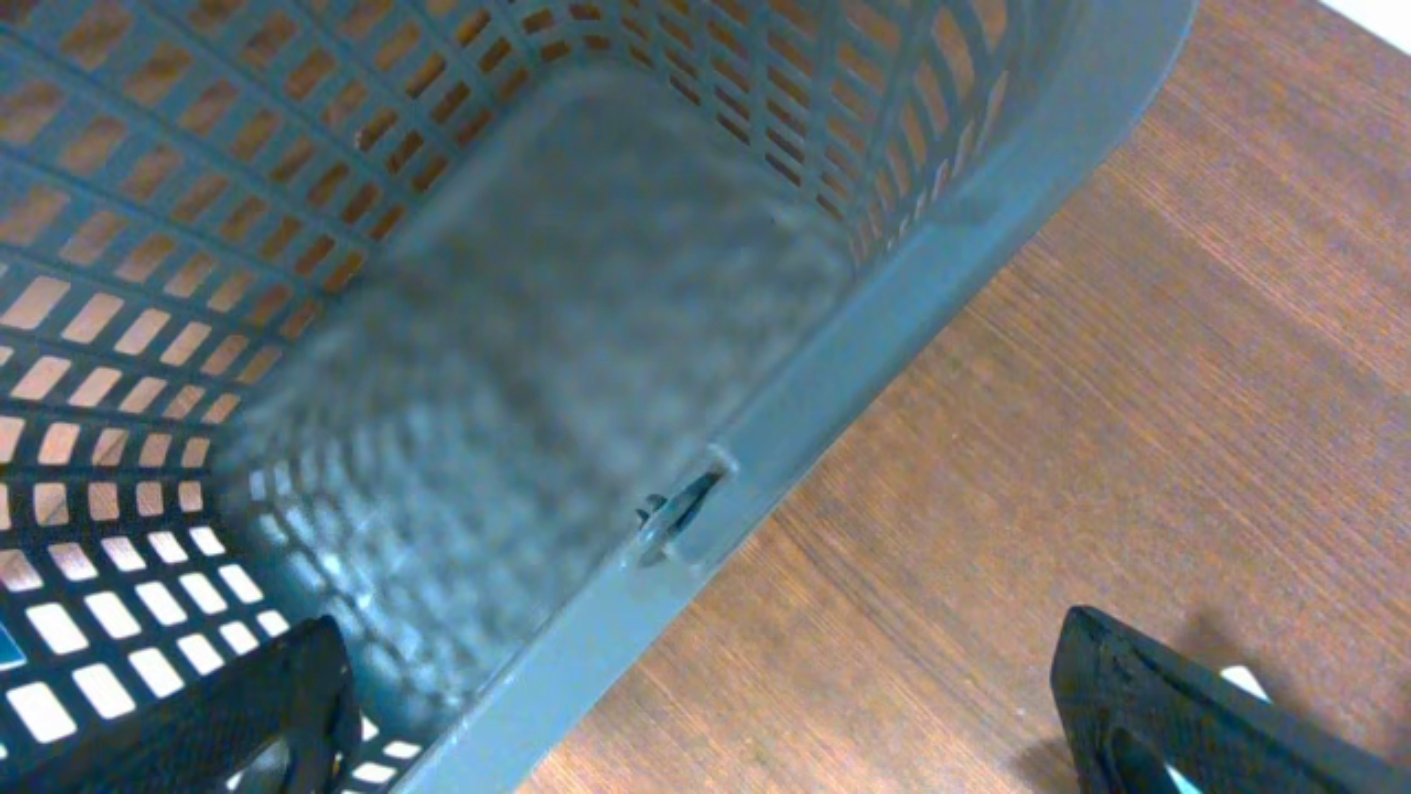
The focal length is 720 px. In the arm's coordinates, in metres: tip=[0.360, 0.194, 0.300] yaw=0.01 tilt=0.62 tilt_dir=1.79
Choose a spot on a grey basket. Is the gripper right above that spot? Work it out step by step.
Grey basket: pixel (237, 133)
Going straight down, the gripper lands at: (791, 543)
Error right in the picture: about -0.219 m
Error up in the picture: about 0.170 m
Picture right, in the arm's axes = (cos(yaw), sin(yaw)) = (cos(0.01), sin(0.01)) = (1.000, 0.010)
Picture up, in the arm's axes = (-sin(yaw), cos(yaw)) = (-0.010, 1.000)
Move = error right * picture right + error up * picture up = -0.219 * (1.000, 0.010) + 0.170 * (-0.010, 1.000) = (-0.221, 0.168) m
Goal = tip + move = (0.360, 0.194) + (-0.221, 0.168) = (0.139, 0.362) m
Length of the move = sqrt((-0.221)^2 + 0.168^2) = 0.278 m
Lined up (within 0.02 m)? 0.278 >= 0.02, so no
